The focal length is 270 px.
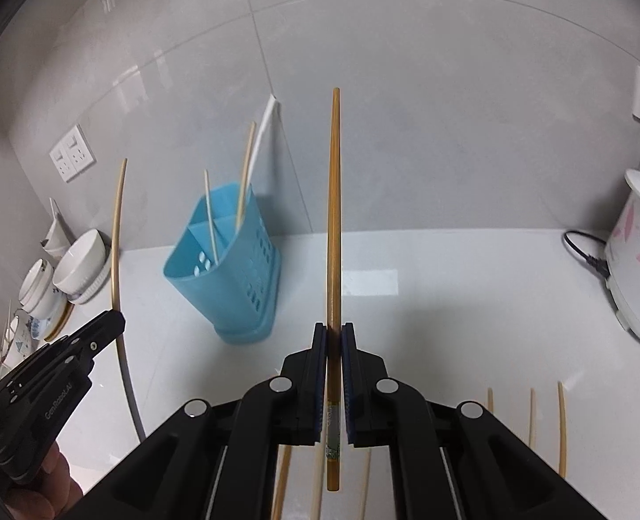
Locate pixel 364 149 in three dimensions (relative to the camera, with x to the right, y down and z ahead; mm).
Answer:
(54, -137, 316)

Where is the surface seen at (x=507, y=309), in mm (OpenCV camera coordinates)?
(230, 61, 274)

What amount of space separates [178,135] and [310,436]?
403mm

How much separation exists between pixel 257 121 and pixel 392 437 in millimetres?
345

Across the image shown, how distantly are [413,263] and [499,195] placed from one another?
0.164 m

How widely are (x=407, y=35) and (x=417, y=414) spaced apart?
31.6 centimetres

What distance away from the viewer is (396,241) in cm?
39.2

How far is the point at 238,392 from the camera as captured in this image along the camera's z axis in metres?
0.281

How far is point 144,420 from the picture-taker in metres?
0.265

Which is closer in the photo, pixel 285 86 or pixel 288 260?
pixel 285 86

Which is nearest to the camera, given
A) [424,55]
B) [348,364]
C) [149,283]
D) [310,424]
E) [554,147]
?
[310,424]

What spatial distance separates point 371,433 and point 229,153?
0.370 m

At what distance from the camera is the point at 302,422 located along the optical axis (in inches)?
2.67

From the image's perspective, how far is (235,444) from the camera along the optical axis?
0.175ft

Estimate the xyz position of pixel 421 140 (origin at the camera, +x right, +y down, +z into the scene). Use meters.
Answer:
(0.122, -0.145, 0.292)

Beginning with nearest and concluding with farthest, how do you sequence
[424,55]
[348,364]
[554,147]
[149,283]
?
[348,364] → [424,55] → [554,147] → [149,283]

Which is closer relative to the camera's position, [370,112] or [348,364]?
[348,364]

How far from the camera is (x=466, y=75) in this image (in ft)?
0.713

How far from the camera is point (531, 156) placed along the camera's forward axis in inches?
10.30

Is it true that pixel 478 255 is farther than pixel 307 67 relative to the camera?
Yes

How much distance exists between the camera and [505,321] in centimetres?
26.5

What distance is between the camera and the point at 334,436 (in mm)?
113

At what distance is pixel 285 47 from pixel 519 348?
16.88 inches
